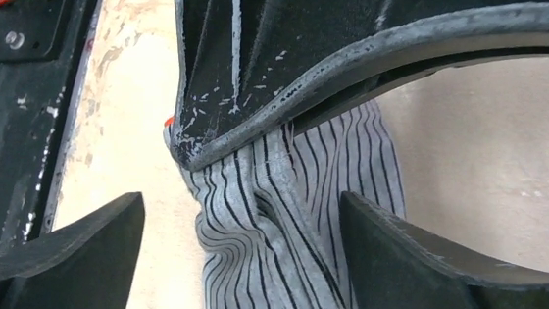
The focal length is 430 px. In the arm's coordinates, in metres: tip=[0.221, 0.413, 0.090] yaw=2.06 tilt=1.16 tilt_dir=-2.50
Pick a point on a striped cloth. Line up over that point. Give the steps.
Striped cloth: at (266, 193)
Going straight down, the gripper lands at: (240, 198)
Error right in the image ≈ 0.016 m
Error up in the image ≈ -0.003 m
Image right, in the arm's axes = (cos(yaw), sin(yaw)) = (cos(2.06), sin(2.06)) = (-0.470, 0.883)
Image up, in the arm's axes = (-sin(yaw), cos(yaw)) = (-0.883, -0.470)
Move = error right × image right + error up × image up = 0.016 × (-0.470, 0.883) + (-0.003) × (-0.883, -0.470) = (-0.005, 0.016) m
Target = tip + move = (0.221, 0.413) + (-0.005, 0.016) = (0.216, 0.429) m
Distance to move = √((-0.005)² + 0.016²) = 0.017 m
Lined up before the move (within 0.02 m)? 0.017 < 0.02, so yes
